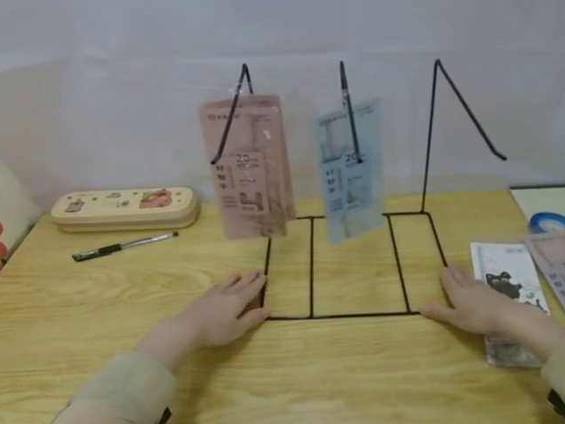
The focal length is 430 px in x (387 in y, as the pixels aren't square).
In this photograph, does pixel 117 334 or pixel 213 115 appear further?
pixel 117 334

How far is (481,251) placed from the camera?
599 millimetres

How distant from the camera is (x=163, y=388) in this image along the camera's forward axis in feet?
1.268

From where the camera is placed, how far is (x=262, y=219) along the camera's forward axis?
57.1 centimetres

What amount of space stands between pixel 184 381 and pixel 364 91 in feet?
1.584

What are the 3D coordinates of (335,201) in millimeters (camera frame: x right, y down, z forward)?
(67, -14, 528)

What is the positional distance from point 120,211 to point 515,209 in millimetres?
621

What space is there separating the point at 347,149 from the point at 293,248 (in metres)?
0.219

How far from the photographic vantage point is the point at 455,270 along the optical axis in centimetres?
57.2

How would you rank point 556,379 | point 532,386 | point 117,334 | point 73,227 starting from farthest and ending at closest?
point 73,227 → point 117,334 → point 532,386 → point 556,379

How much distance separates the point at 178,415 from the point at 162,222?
1.055ft

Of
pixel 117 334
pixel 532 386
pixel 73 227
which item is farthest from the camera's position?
pixel 73 227

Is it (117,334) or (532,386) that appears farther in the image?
(117,334)

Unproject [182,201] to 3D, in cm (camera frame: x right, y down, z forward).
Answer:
(-15.3, -1.9, 69.7)

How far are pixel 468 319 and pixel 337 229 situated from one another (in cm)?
20.6

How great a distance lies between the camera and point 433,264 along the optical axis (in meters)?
0.594

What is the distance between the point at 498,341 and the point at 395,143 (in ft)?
1.155

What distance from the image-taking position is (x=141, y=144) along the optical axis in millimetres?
714

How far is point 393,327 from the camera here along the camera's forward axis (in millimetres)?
521

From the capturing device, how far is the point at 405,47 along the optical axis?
1.886 feet

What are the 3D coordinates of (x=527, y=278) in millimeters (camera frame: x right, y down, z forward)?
(332, 99, 546)

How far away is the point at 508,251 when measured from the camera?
589 millimetres

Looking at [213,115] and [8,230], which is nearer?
[213,115]
